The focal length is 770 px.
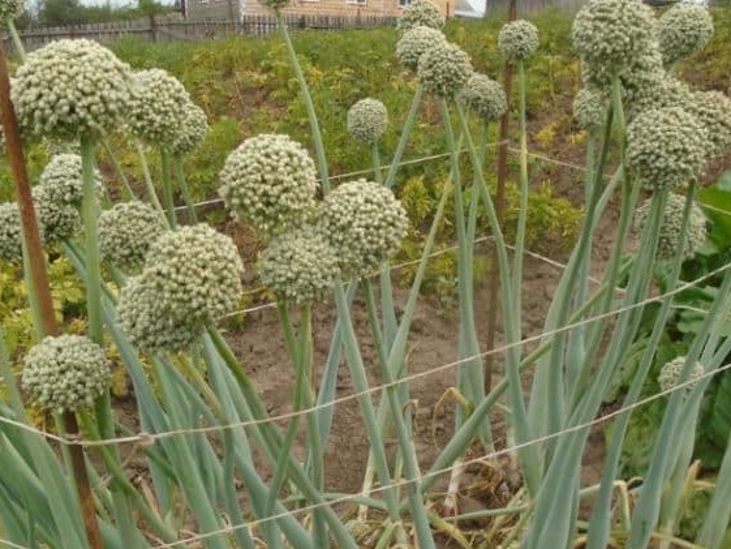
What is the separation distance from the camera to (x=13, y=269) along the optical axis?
13.0 ft

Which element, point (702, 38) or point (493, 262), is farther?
point (493, 262)

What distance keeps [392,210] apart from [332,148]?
3.76 meters

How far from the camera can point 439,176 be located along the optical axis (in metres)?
4.44

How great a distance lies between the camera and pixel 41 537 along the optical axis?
1423 millimetres

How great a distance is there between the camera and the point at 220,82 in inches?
259

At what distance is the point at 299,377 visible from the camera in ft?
3.27

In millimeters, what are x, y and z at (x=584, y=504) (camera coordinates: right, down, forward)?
(658, 690, 2349)

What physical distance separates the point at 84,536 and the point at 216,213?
3.20 metres

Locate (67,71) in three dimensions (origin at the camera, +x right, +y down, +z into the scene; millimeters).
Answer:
(-337, -230, 860)

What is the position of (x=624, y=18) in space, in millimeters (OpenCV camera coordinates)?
(369, -364, 1109)

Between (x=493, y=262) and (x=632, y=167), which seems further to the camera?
(x=493, y=262)

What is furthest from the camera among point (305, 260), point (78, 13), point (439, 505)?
point (78, 13)

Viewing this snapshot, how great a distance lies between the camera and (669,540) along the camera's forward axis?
1.75m

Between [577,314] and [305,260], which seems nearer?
[305,260]

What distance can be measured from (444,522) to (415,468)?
1.98 feet

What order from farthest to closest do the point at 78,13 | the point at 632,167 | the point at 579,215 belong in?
1. the point at 78,13
2. the point at 579,215
3. the point at 632,167

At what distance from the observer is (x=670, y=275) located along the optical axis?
4.18 feet

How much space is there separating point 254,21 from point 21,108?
1445 cm

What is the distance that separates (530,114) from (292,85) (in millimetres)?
2089

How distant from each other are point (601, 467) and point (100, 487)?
1687 mm

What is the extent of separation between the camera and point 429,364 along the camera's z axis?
3147 mm

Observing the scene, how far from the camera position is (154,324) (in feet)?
3.10
